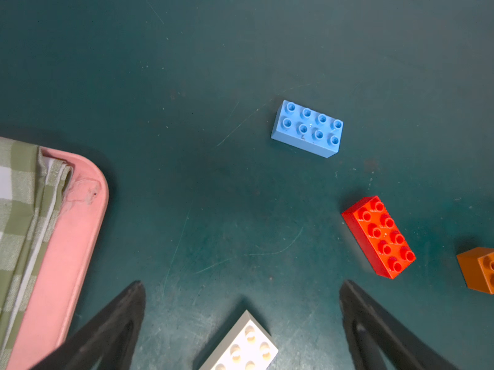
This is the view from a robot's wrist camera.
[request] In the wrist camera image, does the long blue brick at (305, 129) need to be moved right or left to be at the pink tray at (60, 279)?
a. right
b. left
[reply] b
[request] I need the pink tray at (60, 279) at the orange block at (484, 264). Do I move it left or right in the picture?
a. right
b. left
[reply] a
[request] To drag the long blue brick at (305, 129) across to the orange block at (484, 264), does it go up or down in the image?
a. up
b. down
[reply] b
